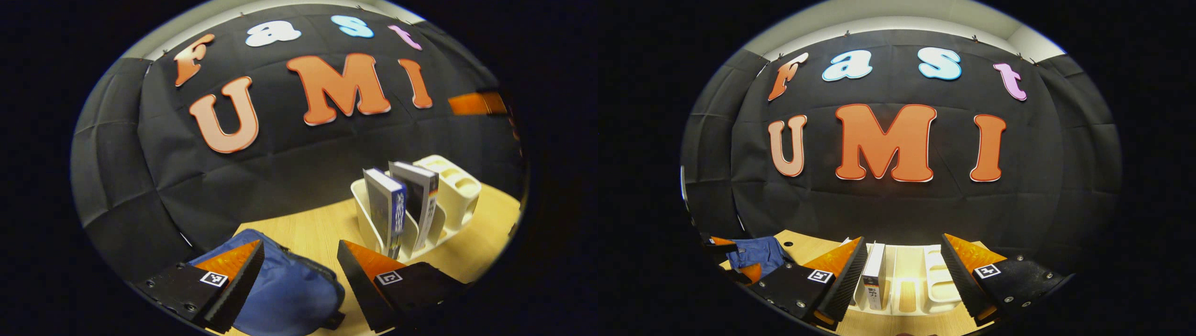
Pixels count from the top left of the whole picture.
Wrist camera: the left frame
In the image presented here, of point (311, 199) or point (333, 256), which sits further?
point (311, 199)

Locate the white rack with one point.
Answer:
(451,188)

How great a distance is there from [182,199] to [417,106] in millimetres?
1272

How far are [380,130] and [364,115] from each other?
10.6cm

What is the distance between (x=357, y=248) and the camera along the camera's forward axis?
11.4 centimetres

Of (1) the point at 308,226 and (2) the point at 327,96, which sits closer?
(2) the point at 327,96

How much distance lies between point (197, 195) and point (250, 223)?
0.328 meters

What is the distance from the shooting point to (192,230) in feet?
1.949

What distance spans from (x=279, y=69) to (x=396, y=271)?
0.660m

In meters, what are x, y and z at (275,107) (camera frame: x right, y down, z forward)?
(-0.088, -0.259, 0.529)

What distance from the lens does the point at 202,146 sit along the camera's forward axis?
1.938 ft

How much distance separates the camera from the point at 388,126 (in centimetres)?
55.8

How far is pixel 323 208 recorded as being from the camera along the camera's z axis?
2.273ft

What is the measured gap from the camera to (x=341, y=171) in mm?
643

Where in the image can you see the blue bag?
(284, 293)

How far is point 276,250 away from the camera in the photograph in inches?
14.62

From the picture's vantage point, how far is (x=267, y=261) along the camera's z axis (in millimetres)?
344

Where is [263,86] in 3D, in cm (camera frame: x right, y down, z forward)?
(-13.4, -35.5, 49.3)

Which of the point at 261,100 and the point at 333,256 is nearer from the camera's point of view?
the point at 333,256
